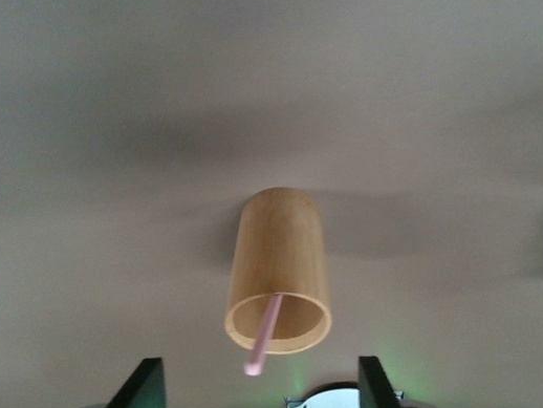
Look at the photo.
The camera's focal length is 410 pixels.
**Can you estimate how long the brown cylindrical cup is, in cm?**
I'd guess 14.9 centimetres.

**Edge to edge, how wide is the brown cylindrical cup, in cm?**
Maybe 7.6 centimetres.

**Straight-line distance, the pale-pink chopstick @ (264, 339) to the brown cylindrical cup @ (277, 272), in cm?**
It's about 6.4 centimetres.

**From where this photo was taken, how far away is the brown cylindrical cup, in cm?**
30.2 centimetres.

